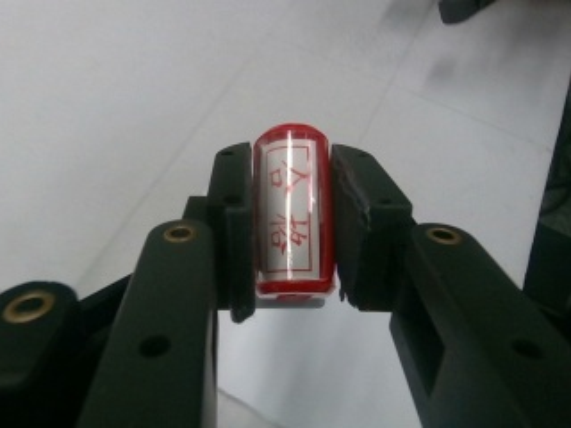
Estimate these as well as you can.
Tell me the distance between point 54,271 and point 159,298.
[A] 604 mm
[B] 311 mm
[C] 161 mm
[C] 161 mm

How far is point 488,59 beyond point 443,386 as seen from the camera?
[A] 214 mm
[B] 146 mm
[A] 214 mm

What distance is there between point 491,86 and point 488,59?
26 mm

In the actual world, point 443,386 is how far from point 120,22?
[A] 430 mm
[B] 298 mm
[B] 298 mm

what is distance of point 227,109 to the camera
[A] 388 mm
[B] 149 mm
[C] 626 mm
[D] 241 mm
[D] 241 mm

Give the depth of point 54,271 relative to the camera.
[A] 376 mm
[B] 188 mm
[B] 188 mm

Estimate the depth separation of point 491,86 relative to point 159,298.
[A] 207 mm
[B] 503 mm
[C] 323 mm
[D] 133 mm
[A] 207 mm

